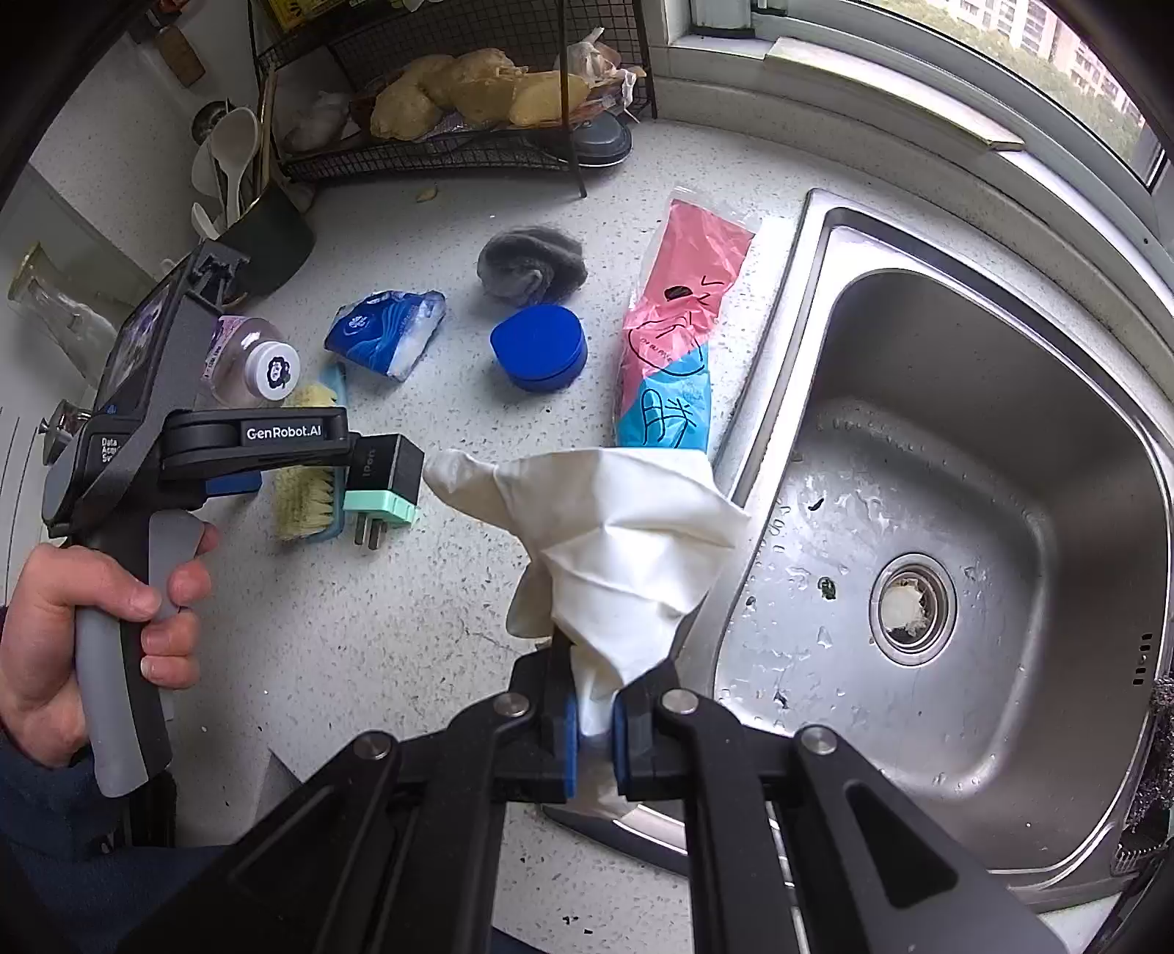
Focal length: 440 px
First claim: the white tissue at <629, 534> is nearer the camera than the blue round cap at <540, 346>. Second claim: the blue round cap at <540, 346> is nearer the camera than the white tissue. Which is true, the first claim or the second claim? the first claim
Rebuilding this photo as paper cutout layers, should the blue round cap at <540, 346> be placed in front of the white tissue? no
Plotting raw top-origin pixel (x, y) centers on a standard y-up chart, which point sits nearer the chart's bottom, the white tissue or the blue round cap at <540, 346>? the blue round cap
